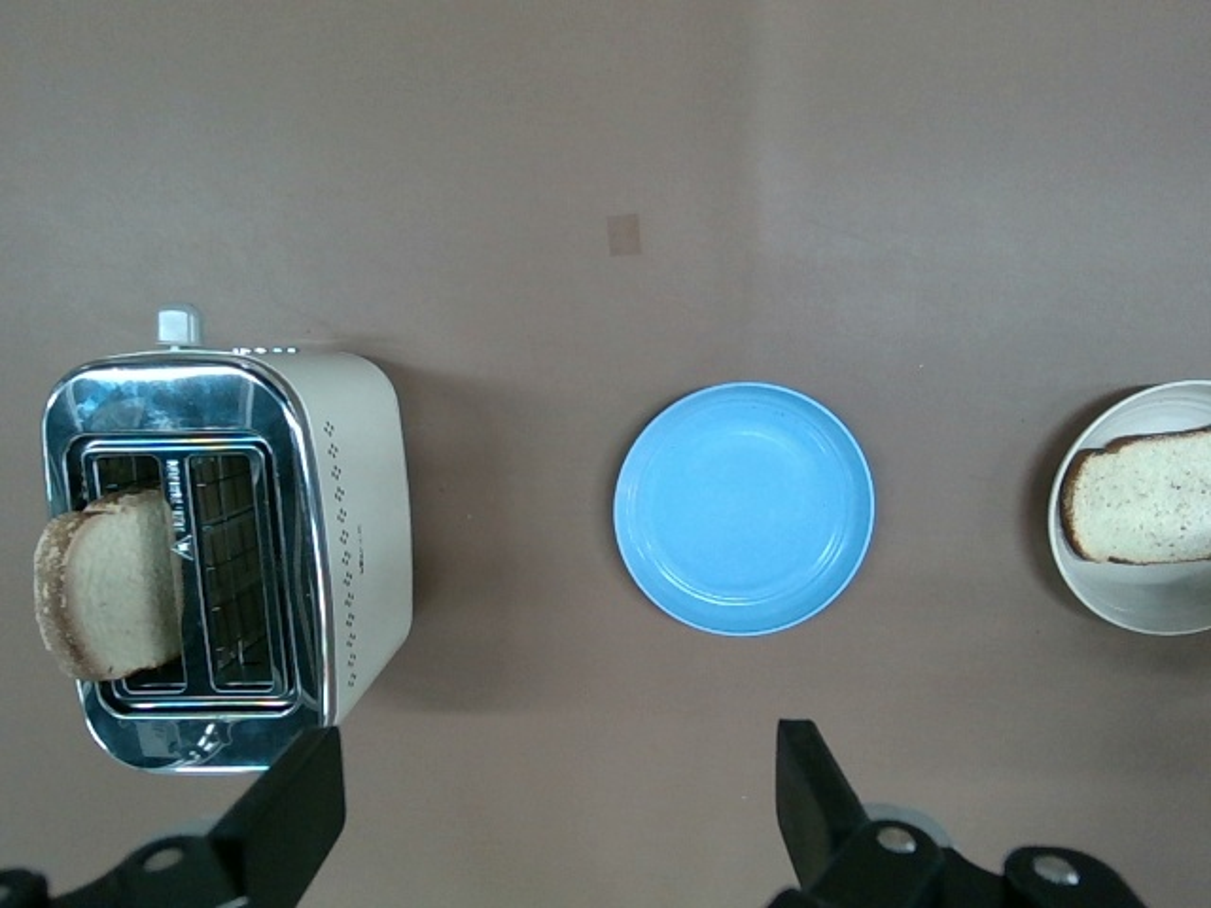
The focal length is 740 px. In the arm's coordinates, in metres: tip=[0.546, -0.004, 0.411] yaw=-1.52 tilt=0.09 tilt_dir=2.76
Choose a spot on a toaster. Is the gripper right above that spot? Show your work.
Toaster: at (228, 540)
Going straight down, the gripper lands at: (618, 452)
Gap right in the picture ≈ -0.231 m
Gap up in the picture ≈ -0.026 m
Picture right, in the arm's axes = (cos(yaw), sin(yaw)) = (cos(-1.52), sin(-1.52)) = (0.051, -0.999)
Picture up, in the arm's axes = (-sin(yaw), cos(yaw)) = (0.999, 0.051)
Move = gap right × picture right + gap up × picture up = -0.231 × (0.051, -0.999) + (-0.026) × (0.999, 0.051) = (-0.038, 0.229) m
New position = tip + move = (0.546, -0.004) + (-0.038, 0.229) = (0.508, 0.225) m
Length of the move = √((-0.038)² + 0.229²) = 0.232 m
Lined up (within 0.02 m)? 0.232 ≥ 0.02, so no
